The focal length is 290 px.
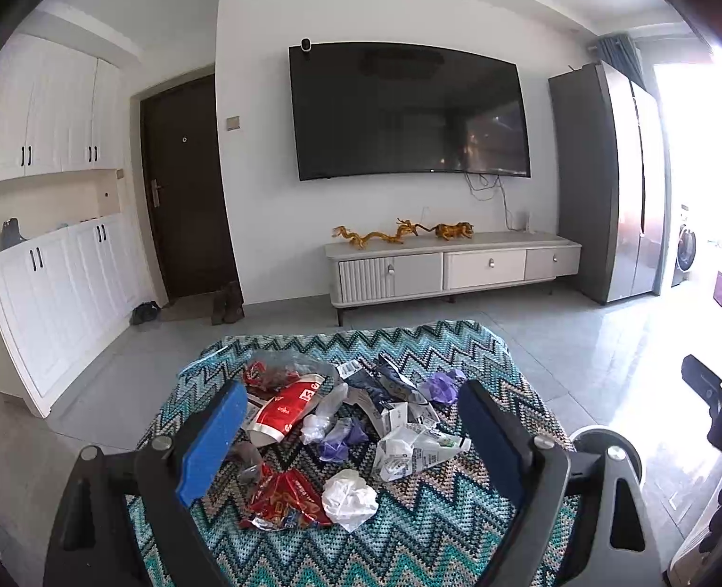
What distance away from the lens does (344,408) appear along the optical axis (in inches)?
14.78

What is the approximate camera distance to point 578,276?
1.756 meters

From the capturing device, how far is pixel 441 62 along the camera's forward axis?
136.6 centimetres

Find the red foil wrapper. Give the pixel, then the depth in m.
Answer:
(286, 500), 0.218 m

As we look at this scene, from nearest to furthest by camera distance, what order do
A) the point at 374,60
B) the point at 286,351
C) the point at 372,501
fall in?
the point at 372,501, the point at 286,351, the point at 374,60

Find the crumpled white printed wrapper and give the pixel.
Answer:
(413, 449)

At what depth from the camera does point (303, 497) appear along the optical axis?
9.59 inches

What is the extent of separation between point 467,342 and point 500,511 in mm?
343

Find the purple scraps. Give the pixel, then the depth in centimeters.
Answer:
(340, 439), 31.0 centimeters

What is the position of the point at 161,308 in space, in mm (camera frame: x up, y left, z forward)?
(-125, 1807, 2173)

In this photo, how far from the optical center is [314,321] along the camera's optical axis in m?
1.680

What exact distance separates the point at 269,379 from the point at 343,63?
68.71 inches

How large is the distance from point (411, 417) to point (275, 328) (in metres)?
1.440

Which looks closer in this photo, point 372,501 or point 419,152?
point 372,501

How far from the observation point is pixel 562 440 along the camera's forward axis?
27.0 centimetres

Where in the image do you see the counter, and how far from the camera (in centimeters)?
[474,361], 46.1 centimeters

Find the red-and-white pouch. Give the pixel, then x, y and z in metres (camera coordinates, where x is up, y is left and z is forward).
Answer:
(286, 411), at (-0.150, 0.094, 0.338)

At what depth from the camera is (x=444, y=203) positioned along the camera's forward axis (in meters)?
1.748

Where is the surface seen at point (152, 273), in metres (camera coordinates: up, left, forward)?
(0.198, 1.884, 2.124)

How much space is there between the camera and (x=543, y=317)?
1.497m

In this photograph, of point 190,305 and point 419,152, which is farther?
point 190,305

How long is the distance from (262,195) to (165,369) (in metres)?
1.175

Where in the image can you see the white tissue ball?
(349,500)
